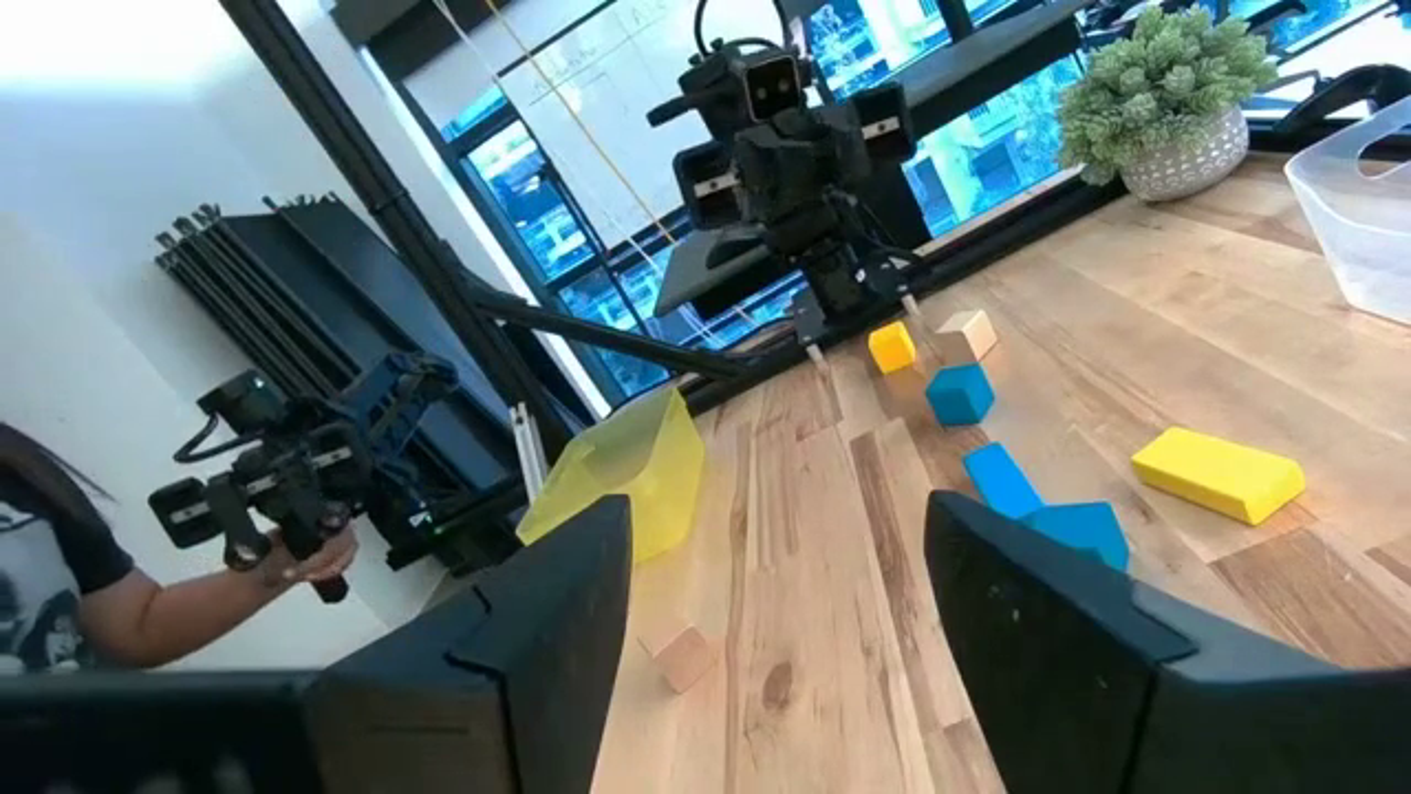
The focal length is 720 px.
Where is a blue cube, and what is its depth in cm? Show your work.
Pixel: (957, 393)
Endpoints: (932, 409), (988, 381)
Size in the image = √((988 - 932)² + (409 - 381)²) = 63 px
True size ≈ 4.0 cm
Depth = focal length · true size / size in the image = 720 · 4.0 / 63 = 45.7 cm
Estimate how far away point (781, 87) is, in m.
0.56
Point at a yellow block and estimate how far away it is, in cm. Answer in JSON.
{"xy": [1242, 481], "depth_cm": 29.8}
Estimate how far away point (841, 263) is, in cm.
72.6
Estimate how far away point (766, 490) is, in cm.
55.0
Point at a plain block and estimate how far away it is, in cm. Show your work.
Pixel: (966, 340)
Endpoints: (938, 341), (994, 333)
Size in the image = √((994 - 938)² + (341 - 333)²) = 57 px
True size ≈ 4.5 cm
Depth = focal length · true size / size in the image = 720 · 4.5 / 57 = 56.8 cm
